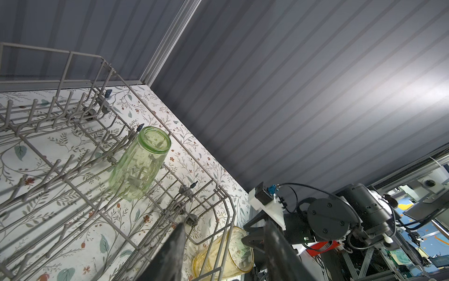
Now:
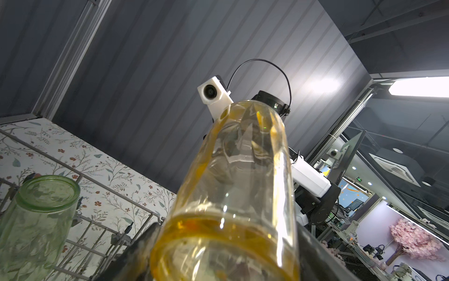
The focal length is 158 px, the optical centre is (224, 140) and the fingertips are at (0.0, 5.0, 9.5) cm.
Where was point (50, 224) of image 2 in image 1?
[148, 163]
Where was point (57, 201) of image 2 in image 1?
[156, 147]
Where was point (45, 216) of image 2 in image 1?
[147, 155]
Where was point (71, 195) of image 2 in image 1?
[165, 146]
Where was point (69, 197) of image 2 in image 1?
[163, 147]
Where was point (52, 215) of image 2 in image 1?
[150, 156]
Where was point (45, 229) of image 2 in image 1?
[145, 165]
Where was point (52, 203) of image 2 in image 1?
[154, 147]
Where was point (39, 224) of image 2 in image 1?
[143, 160]
